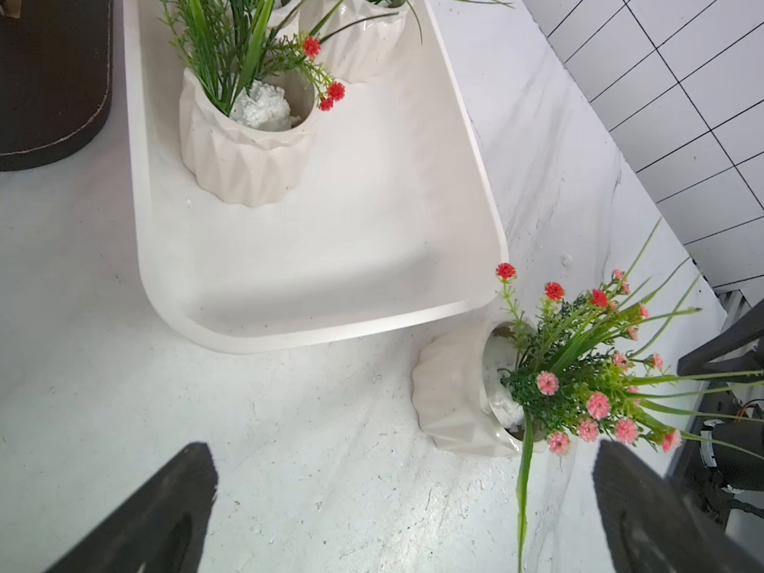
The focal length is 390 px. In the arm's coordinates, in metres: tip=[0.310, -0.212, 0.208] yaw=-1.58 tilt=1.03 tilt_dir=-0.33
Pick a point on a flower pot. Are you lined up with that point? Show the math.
Flower pot: at (246, 164)
Spot straight below the gripper: (250, 456)
Offset right in the picture ≈ -0.037 m
Offset up in the picture ≈ 0.158 m
Picture right, in the arm's axes = (cos(yaw), sin(yaw)) = (cos(-1.58), sin(-1.58)) = (-0.009, -1.000)
Picture up, in the arm's axes = (-sin(yaw), cos(yaw)) = (1.000, -0.009)
Move = offset right × picture right + offset up × picture up = -0.037 × (-0.009, -1.000) + 0.158 × (1.000, -0.009) = (0.158, 0.036) m
Target = tip + move = (0.310, -0.212) + (0.158, 0.036) = (0.468, -0.176) m
Length of the move = √(0.158² + 0.036²) = 0.162 m
Lined up (within 0.02 m)? 0.162 ≥ 0.02, so no
